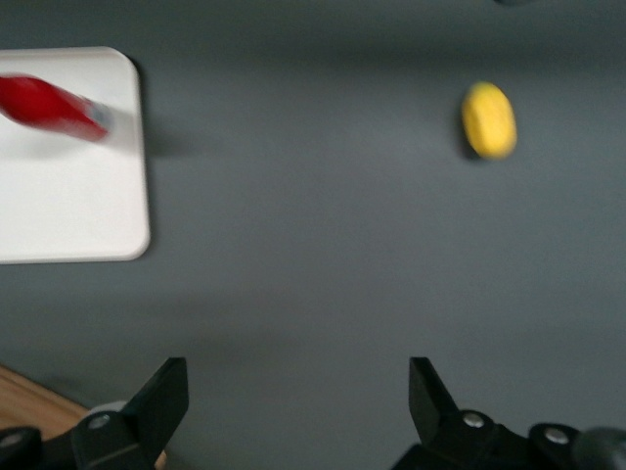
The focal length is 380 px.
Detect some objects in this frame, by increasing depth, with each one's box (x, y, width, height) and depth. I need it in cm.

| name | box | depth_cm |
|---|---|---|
| red bottle | [0, 75, 111, 66] | 36.5 |
| yellow lemon | [462, 82, 54, 78] | 44.1 |
| white tray | [0, 48, 150, 215] | 48.9 |

